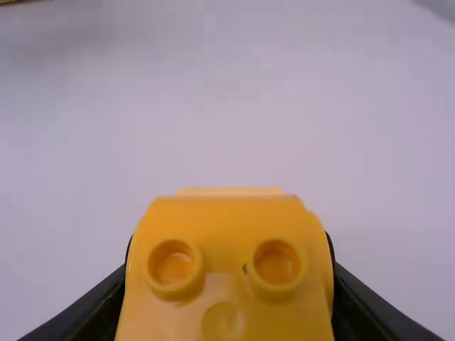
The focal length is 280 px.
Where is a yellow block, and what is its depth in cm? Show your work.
Location: (231, 266)
Edge pixels: (126, 264), (331, 264)
Size in pixels = 331 - 126 = 205 px
Physical size ≈ 5.4 cm
Distance = focal length · physical size / size in pixels = 280 · 5.4 / 205 = 7.4 cm
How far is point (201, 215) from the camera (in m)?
0.08
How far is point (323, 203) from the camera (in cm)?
16.9
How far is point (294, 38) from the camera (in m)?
0.28
